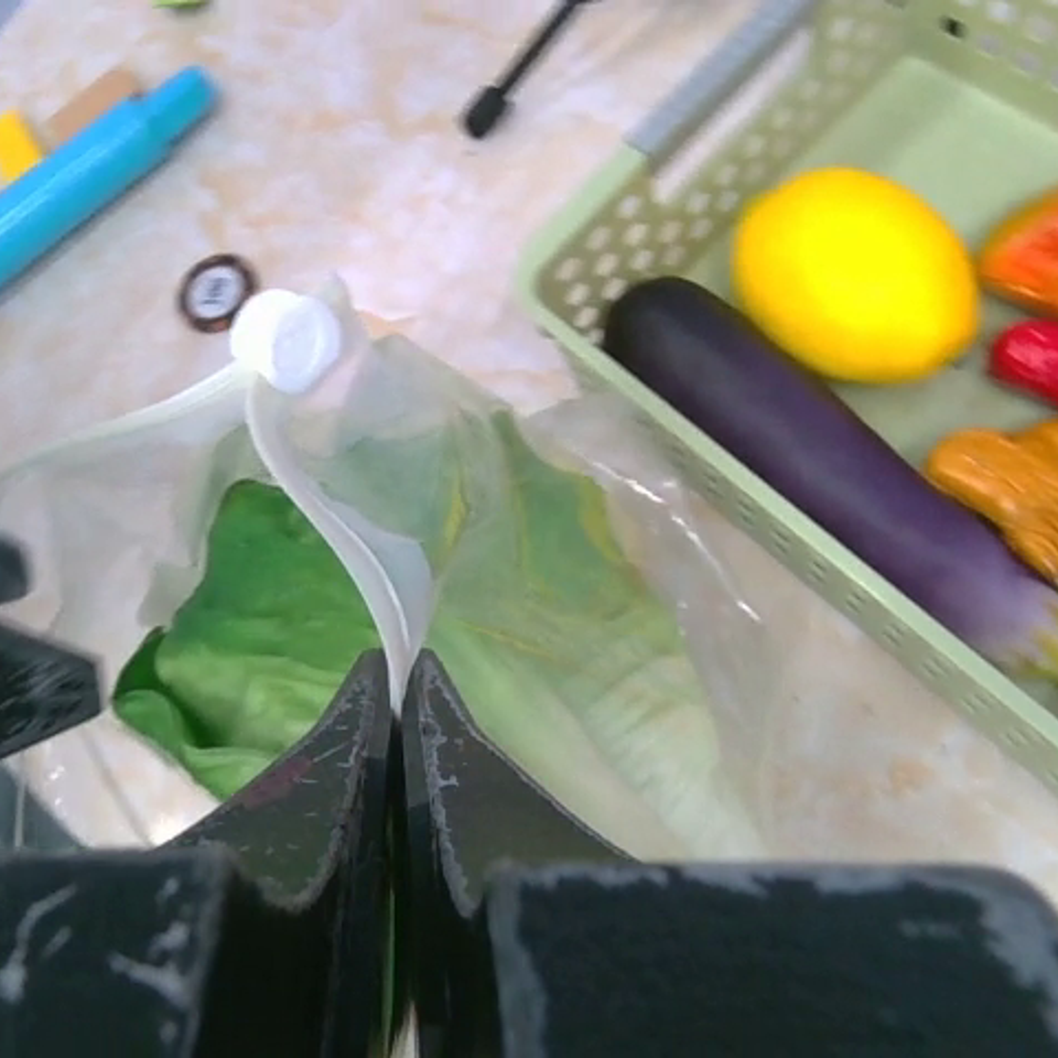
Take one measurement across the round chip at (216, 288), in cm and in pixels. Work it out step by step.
Real size ~ 3.8 cm
Edges: (190, 325), (238, 259)
Size in pixels = sqrt((238 - 190)**2 + (325 - 259)**2) = 82 px
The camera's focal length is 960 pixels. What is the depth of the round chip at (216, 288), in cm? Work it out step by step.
Distance = focal length * real size / size in pixels = 960 * 3.8 / 82 = 44.5 cm
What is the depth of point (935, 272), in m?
0.298
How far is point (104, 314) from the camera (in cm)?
46.0
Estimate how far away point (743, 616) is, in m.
0.341
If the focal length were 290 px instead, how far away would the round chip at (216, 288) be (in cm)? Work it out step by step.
Distance = focal length * real size / size in pixels = 290 * 3.8 / 82 = 13.4 cm
